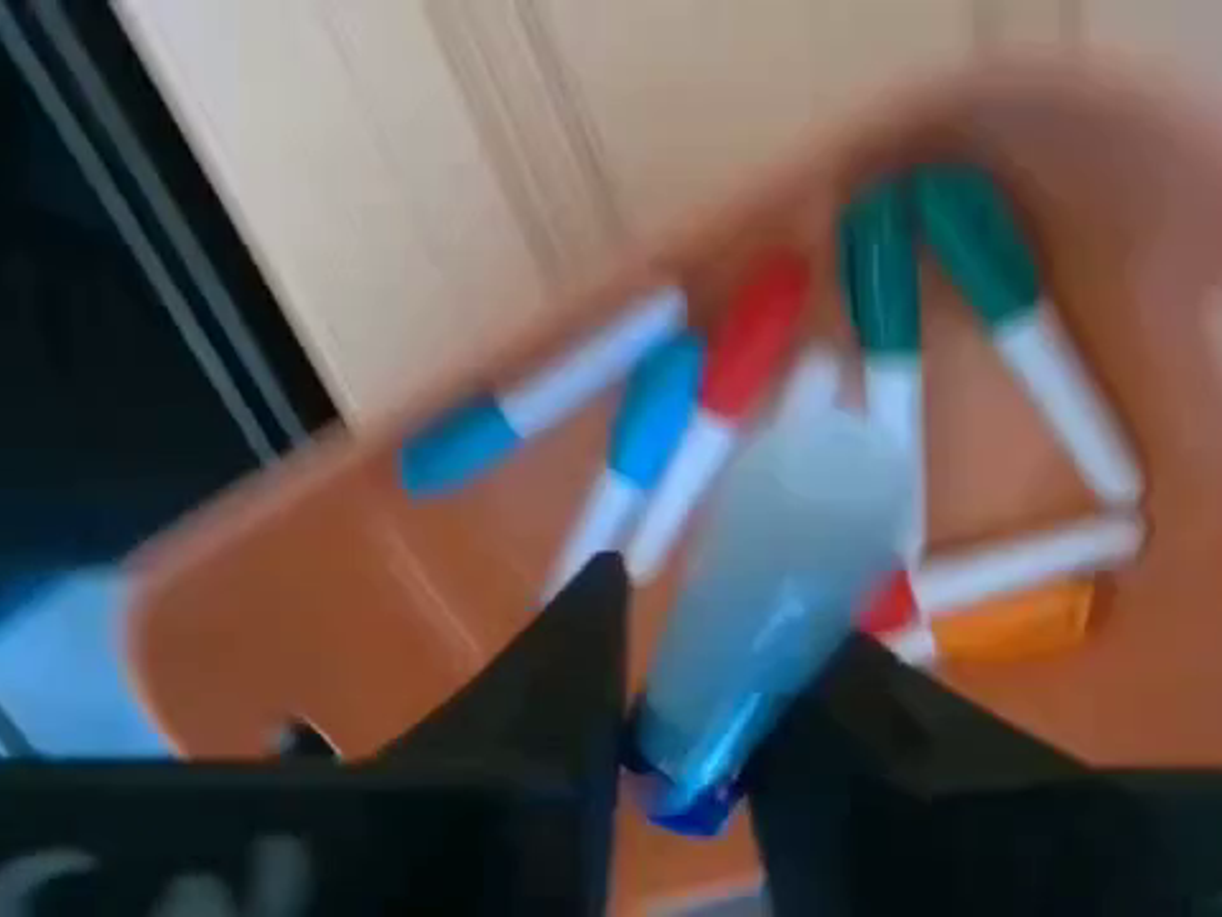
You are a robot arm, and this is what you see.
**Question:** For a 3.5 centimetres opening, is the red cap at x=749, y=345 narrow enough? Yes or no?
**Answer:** yes

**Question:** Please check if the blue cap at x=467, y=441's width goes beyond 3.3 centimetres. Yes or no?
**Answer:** no

